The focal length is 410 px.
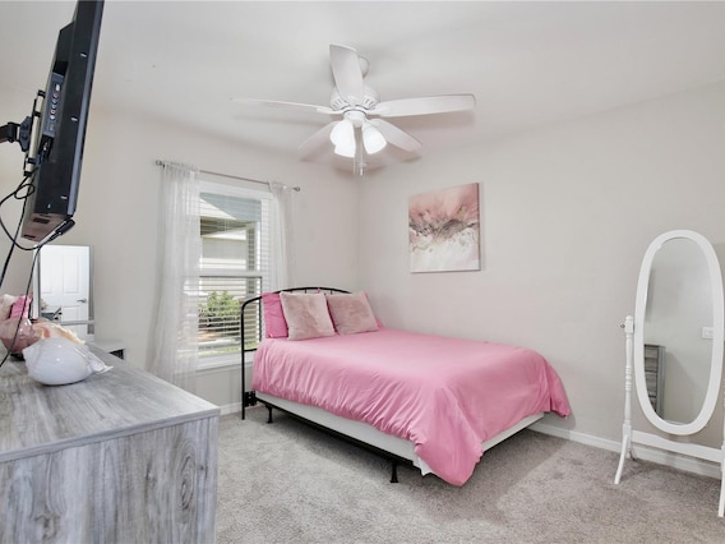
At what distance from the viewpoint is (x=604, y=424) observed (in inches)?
117

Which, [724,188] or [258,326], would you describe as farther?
[258,326]

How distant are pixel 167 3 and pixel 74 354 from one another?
5.38 feet

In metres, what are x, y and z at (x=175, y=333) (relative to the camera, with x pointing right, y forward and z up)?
(-1.51, 3.35, -0.50)

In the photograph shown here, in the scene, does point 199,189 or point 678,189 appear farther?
point 199,189

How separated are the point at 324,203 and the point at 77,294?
96.8 inches

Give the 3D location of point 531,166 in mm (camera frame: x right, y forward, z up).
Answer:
(1412, 3393, 878)

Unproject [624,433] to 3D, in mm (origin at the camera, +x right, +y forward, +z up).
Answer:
(1667, 2572, -1025)

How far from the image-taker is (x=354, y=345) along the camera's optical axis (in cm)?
326

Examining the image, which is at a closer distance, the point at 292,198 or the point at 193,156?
the point at 193,156

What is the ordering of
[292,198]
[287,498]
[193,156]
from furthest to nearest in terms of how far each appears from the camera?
[292,198], [193,156], [287,498]

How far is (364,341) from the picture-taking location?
11.3ft

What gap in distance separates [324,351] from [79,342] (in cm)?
172

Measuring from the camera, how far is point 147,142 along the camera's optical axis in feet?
11.0

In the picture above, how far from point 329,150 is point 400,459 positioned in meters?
2.83

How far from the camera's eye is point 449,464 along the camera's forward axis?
214 cm

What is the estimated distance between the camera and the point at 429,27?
82.1 inches

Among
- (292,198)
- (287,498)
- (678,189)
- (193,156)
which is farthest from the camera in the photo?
(292,198)

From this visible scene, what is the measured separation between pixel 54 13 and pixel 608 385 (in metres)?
3.99

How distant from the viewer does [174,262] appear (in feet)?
11.1

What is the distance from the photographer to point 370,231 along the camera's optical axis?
15.5ft

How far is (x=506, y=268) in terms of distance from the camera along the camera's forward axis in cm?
353

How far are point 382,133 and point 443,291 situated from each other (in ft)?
5.83
